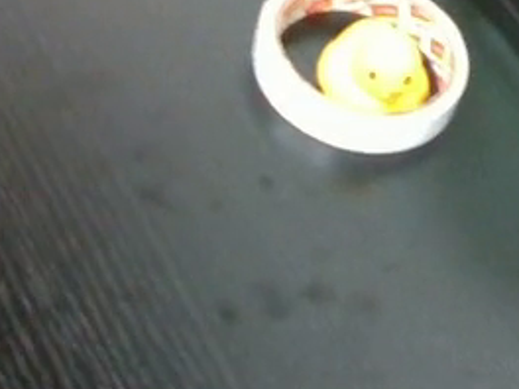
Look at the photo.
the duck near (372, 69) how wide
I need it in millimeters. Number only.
48
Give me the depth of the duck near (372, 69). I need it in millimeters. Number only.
511
